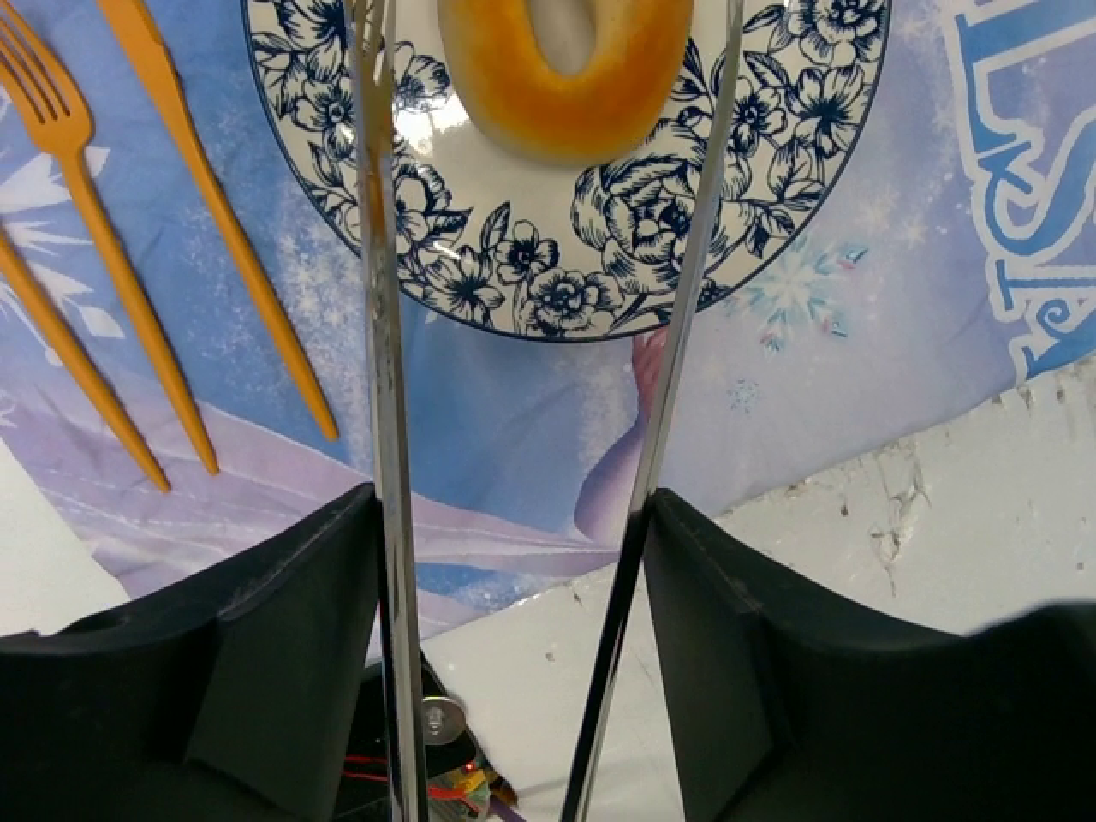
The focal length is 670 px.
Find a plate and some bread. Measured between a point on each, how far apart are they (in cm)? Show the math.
Plate: at (516, 247), depth ≈ 25.6 cm
Bread: at (588, 119), depth ≈ 21.1 cm
Difference in the image plane ≈ 3.8 cm
Depth difference = 25.6 − 21.1 = 4.5 cm
Distance = √(difference in the image plane² + depth difference²) = √(3.8² + 4.5²) = 5.9 cm
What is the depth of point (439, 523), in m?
0.300
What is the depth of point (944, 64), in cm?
25.2
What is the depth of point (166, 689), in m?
0.064
